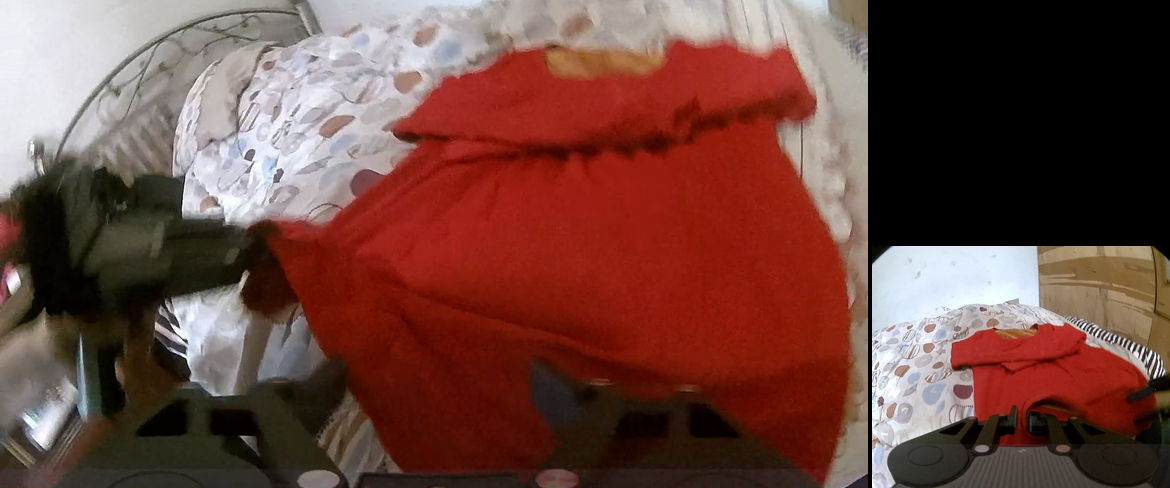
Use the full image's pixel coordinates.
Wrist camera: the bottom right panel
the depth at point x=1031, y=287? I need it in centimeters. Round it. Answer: 141
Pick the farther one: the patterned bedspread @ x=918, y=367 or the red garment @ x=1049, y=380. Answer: patterned bedspread
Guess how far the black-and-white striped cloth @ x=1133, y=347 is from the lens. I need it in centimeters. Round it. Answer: 47
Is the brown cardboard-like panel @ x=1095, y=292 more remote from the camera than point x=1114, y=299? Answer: yes
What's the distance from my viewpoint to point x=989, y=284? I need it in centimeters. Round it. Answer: 122
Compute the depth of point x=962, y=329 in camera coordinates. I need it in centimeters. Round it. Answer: 54
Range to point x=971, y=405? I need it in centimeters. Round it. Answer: 25
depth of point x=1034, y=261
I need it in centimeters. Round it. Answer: 123
